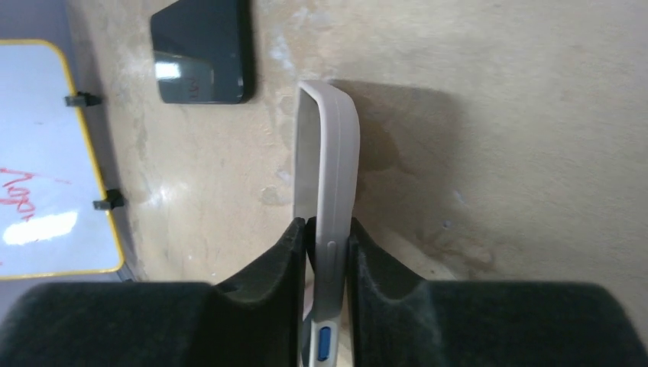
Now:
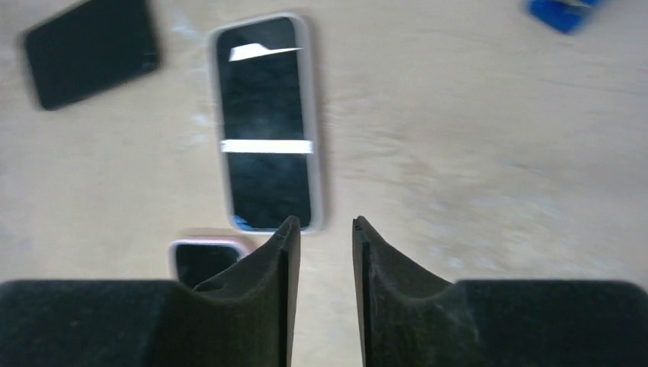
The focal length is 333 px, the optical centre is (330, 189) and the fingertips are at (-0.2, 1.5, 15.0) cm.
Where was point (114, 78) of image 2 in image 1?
[212, 96]
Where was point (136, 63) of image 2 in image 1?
[232, 90]
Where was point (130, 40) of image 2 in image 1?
[227, 57]
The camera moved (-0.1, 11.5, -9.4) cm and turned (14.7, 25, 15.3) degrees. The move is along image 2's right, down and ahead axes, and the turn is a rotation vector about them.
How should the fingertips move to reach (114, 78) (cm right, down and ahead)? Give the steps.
In image 1: (212, 96)
Lens distortion: small
Corrected for the turn = (212, 96) rotated by (-14.7, -25, -15.3) degrees = (-5, 236)
Shift in y = 236 − 78 = 158 px
Pixels from centre = 236 − 189 = 47 px
Depth = (focal length × move down − pixels from centre × move ahead) ÷ shift = (333 × 11.5 − 47 × (-9.4)) ÷ 158 = (3829.5 − (-441.8)) ÷ 158 = 4271.3 ÷ 158 = 27.0 cm
Right of the camera ≈ -17.8 cm
Down from the camera ≈ -9.1 cm
From the fingertips = (right, down, depth) − fingertips = (-17.8, -9.1, 27.0) − (-0.2, 1.5, 15.0) = (-17.6, -10.6, 12.0) cm
If I closed now, would that point be between the fingertips? no
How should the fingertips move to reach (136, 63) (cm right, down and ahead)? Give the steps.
In image 1: (232, 90)
Lens distortion: small
Corrected for the turn = (232, 90) rotated by (-14.7, -25, -15.3) degrees = (27, 222)
Shift in y = 222 − 63 = 159 px
Pixels from centre = 222 − 189 = 33 px
Depth = (focal length × move down − pixels from centre × move ahead) ÷ shift = (333 × 11.5 − 33 × (-9.4)) ÷ 159 = (3829.5 − (-310.2)) ÷ 159 = 4139.7 ÷ 159 = 26.0 cm
Right of the camera ≈ -15.3 cm
Down from the camera ≈ -9.9 cm
From the fingertips = (right, down, depth) − fingertips = (-15.3, -9.9, 26.0) − (-0.2, 1.5, 15.0) = (-15.1, -11.4, 11.0) cm
If I closed now, would that point be between the fingertips? no
